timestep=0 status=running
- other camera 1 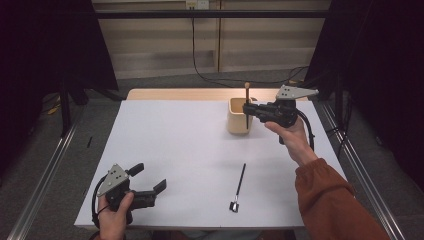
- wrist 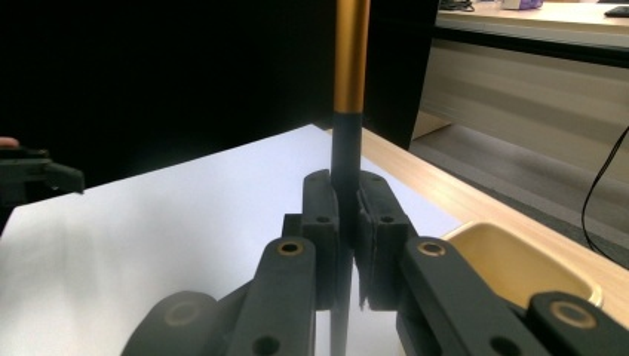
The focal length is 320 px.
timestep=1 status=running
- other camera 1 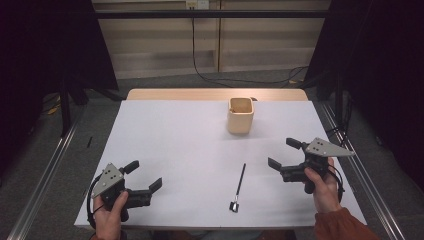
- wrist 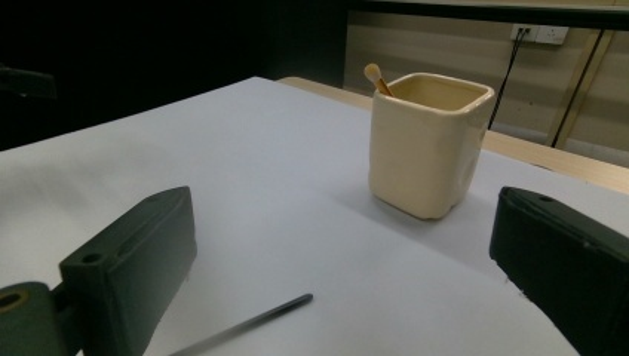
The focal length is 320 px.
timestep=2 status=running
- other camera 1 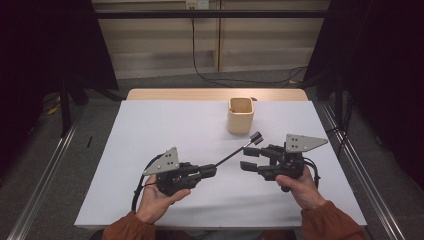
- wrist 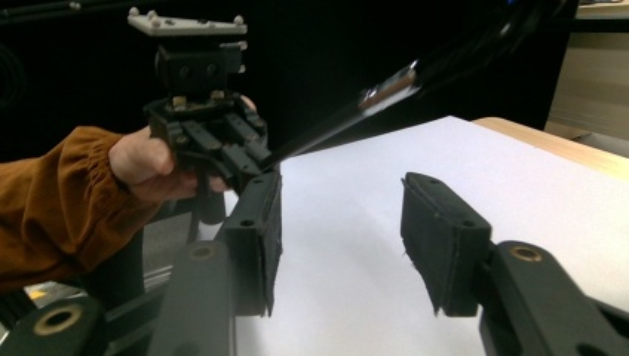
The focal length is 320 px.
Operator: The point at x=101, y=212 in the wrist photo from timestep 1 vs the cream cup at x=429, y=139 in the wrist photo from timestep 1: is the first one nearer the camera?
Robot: no
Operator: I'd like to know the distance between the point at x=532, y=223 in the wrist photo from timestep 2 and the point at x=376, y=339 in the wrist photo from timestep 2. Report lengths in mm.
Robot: 213 millimeters
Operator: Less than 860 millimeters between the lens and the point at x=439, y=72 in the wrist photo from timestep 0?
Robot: no
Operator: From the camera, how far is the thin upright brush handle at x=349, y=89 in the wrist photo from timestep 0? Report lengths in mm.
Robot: 83 millimeters
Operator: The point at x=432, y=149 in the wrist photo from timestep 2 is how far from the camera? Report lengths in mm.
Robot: 519 millimeters
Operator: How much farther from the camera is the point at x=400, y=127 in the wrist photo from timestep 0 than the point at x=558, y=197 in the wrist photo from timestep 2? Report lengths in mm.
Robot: 994 millimeters
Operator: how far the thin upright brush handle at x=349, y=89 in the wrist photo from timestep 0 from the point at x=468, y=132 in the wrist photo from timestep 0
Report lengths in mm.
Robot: 2122 millimeters
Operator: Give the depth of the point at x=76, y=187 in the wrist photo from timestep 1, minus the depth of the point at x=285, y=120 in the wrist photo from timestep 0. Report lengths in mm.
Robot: -591 millimeters
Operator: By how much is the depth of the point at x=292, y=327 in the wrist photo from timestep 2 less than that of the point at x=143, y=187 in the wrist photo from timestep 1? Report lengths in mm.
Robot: 96 millimeters
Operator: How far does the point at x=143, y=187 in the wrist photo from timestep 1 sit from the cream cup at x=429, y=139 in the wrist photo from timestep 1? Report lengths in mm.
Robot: 308 millimeters
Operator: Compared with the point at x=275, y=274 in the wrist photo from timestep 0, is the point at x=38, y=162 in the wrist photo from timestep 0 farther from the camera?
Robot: yes
